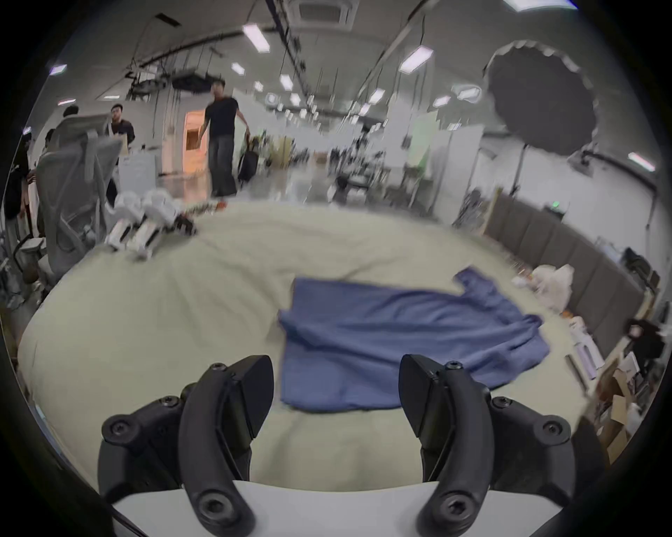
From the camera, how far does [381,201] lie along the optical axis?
3.764m

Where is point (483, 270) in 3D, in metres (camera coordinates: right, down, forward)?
(0.577, 0.005, 0.641)

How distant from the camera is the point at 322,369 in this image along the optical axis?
25.0 centimetres

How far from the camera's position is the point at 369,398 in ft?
0.720

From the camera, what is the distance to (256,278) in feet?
1.308

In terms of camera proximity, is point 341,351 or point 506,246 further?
point 506,246

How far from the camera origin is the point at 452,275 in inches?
21.96

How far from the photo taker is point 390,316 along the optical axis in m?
0.362

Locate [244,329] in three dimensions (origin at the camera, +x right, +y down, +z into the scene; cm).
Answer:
(-14.7, 9.7, 28.6)

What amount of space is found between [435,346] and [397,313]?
10.1 centimetres

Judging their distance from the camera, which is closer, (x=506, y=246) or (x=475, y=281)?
(x=475, y=281)

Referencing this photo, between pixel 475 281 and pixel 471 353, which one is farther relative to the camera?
pixel 475 281

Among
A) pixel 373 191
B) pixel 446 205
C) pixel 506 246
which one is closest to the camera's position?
pixel 506 246

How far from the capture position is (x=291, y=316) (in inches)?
12.77

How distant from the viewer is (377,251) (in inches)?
23.72

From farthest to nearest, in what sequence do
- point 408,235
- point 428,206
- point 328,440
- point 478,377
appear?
point 428,206
point 408,235
point 478,377
point 328,440

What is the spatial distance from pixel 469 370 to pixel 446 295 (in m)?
0.210

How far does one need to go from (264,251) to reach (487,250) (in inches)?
41.53

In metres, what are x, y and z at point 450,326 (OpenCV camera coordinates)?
(0.236, 0.118, 0.355)

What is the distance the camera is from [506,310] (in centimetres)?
42.2

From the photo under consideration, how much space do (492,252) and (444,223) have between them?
233.4 cm

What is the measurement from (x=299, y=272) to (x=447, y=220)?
10.127 ft

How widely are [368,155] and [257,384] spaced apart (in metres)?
4.288
